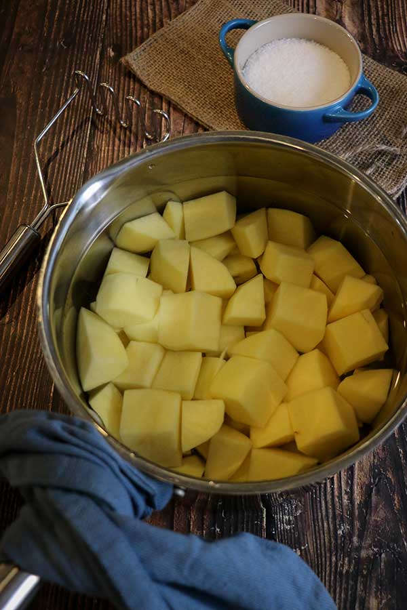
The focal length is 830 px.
<question>how long is the thing, the white sugar</question>
<answer>7.6 centimetres.</answer>
<question>how long is the yellow potato cube at (272, 465)</question>
<answer>5.2 centimetres.</answer>
<question>Give your best guess for how wide the pile of potato pieces is.</question>
<answer>17.3 centimetres.</answer>
